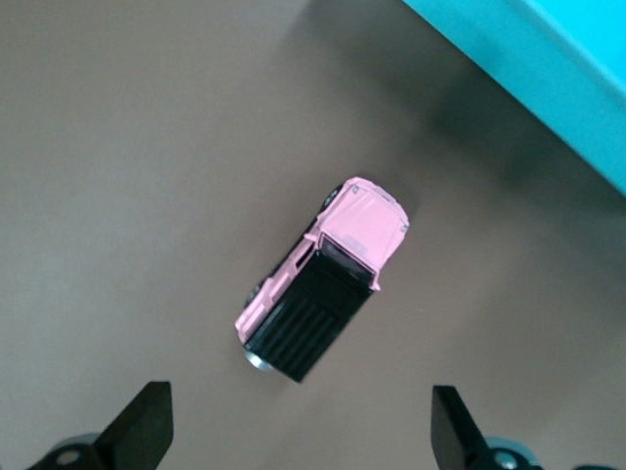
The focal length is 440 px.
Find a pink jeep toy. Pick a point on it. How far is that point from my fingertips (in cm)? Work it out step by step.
Where the fingertips would meet: at (305, 393), depth ≈ 16.4 cm
Pink jeep toy: at (300, 307), depth ≈ 25.8 cm
Ahead = object depth - fingertip depth = 25.8 - 16.4 = 9.4 cm
Right of the fingertips ≈ -0.9 cm
Down from the fingertips ≈ -1.6 cm
Total distance = sqrt(ahead^2 + right^2 + down^2) = sqrt(9.4^2 + (-0.9)^2 + (-1.6)^2) = 9.6 cm
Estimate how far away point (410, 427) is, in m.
0.331
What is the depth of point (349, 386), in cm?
31.9
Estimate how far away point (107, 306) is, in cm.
28.4
